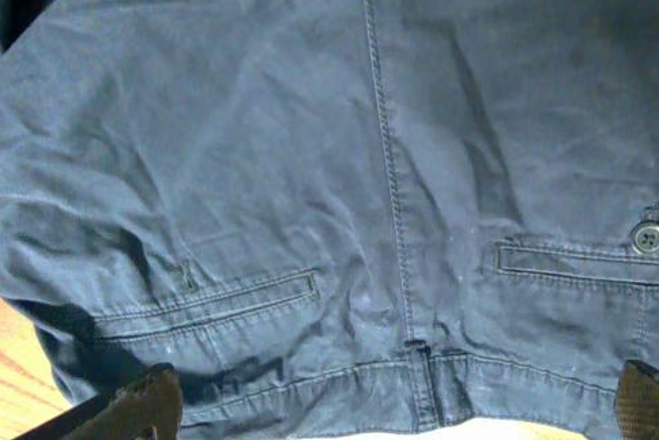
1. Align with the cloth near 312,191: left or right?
left
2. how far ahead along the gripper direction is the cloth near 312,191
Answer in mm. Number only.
156
